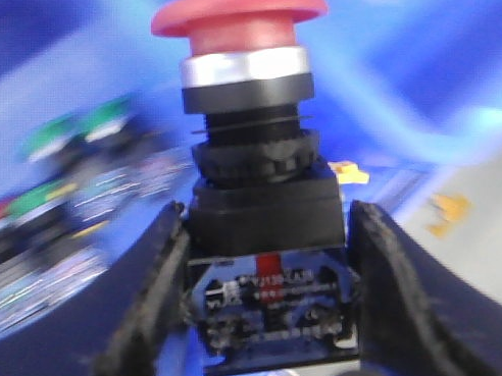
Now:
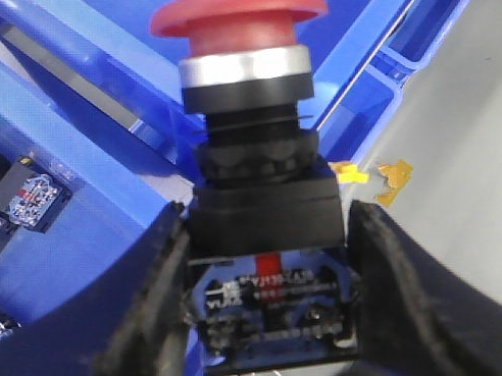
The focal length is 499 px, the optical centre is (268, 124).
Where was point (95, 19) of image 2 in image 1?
hidden
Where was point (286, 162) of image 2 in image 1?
moved
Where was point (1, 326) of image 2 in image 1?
hidden
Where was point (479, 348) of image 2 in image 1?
on the gripper
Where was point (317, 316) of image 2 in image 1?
moved
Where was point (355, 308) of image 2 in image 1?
on the gripper
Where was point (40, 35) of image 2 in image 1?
hidden
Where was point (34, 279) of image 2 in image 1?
hidden
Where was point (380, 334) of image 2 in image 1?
on the gripper
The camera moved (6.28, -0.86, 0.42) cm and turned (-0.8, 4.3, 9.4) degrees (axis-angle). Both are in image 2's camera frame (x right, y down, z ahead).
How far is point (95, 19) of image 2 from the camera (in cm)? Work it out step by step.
Same point in image 1: hidden, so can't triangulate
Depth ≈ 25.4 cm
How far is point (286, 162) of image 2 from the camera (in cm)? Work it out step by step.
Same point in image 1: it moved, so can't triangulate
Depth ≈ 10.6 cm
